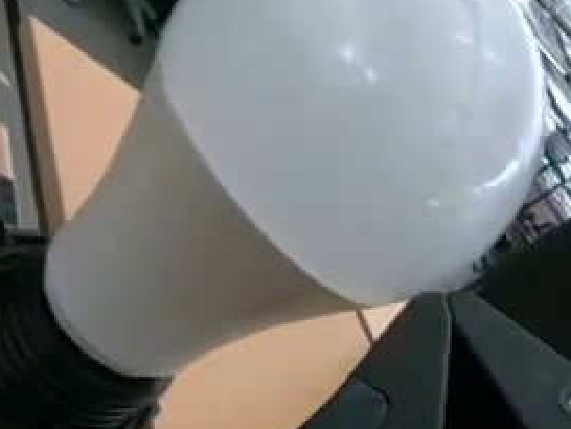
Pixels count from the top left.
I want to know how far the spot at pixel <216, 358> is from the camera.
=> approximately 81.3 centimeters
Where along the depth axis is the spot at pixel <300, 325>, counting from the camera?
=> approximately 106.0 centimeters
the depth at the spot at pixel <475, 342>?
=> approximately 8.2 centimeters
Where along the depth axis is the spot at pixel <44, 124>, counting from the camera?
=> approximately 83.7 centimeters
Find the distance between the spot at pixel <277, 398> and the camera.
=> approximately 86.9 centimeters
So how far away from us is the spot at pixel <523, 275> in this picture?
=> approximately 126.2 centimeters
The spot at pixel <266, 21> is less than 21 centimeters from camera, true? Reply YES or NO.
=> YES
